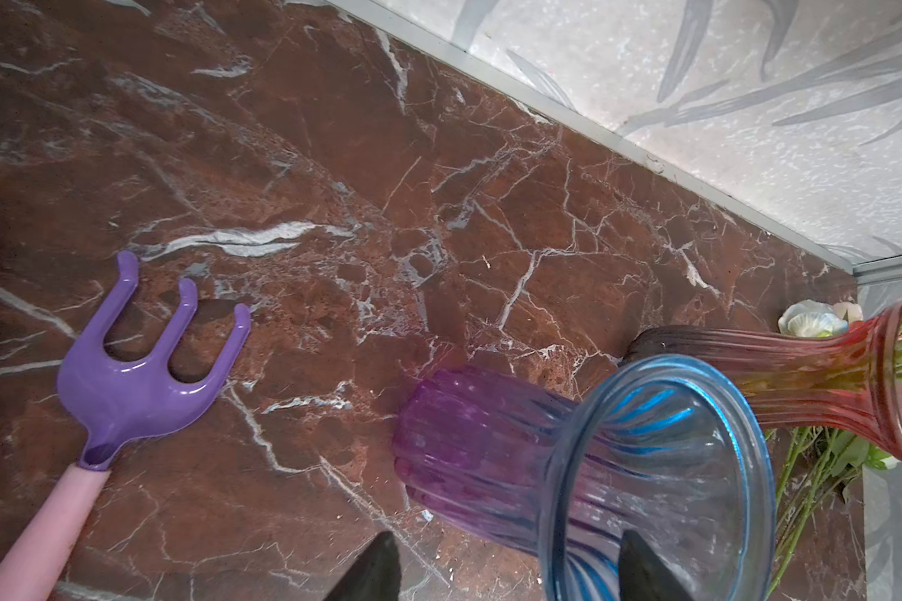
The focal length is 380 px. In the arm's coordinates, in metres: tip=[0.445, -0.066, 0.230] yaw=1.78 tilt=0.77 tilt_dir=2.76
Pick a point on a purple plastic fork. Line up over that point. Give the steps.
Purple plastic fork: pixel (125, 399)
Going straight down, the gripper lands at: (373, 447)
Error right in the image: about -0.139 m
Error up in the image: about 0.035 m
Image right, in the arm's axes = (cos(yaw), sin(yaw)) = (cos(1.78), sin(1.78)) = (-0.208, 0.978)
Image up, in the arm's axes = (-sin(yaw), cos(yaw)) = (-0.978, -0.208)
Move = error right * image right + error up * image up = -0.139 * (-0.208, 0.978) + 0.035 * (-0.978, -0.208) = (-0.005, -0.143) m
Goal = tip + move = (0.445, -0.066) + (-0.005, -0.143) = (0.440, -0.209) m
Distance to move = sqrt((-0.005)^2 + (-0.143)^2) = 0.143 m
Already lined up (within 0.02 m)? 0.143 >= 0.02, so no
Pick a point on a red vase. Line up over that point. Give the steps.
Red vase: pixel (808, 381)
Going straight down, the gripper lands at: (373, 447)
Error right in the image: about 0.260 m
Error up in the image: about 0.044 m
Image right, in the arm's axes = (cos(yaw), sin(yaw)) = (cos(1.78), sin(1.78)) = (-0.208, 0.978)
Image up, in the arm's axes = (-sin(yaw), cos(yaw)) = (-0.978, -0.208)
Move = error right * image right + error up * image up = 0.260 * (-0.208, 0.978) + 0.044 * (-0.978, -0.208) = (-0.097, 0.245) m
Goal = tip + move = (0.445, -0.066) + (-0.097, 0.245) = (0.348, 0.179) m
Distance to move = sqrt((-0.097)^2 + 0.245^2) = 0.264 m
Already lined up (within 0.02 m)? 0.264 >= 0.02, so no
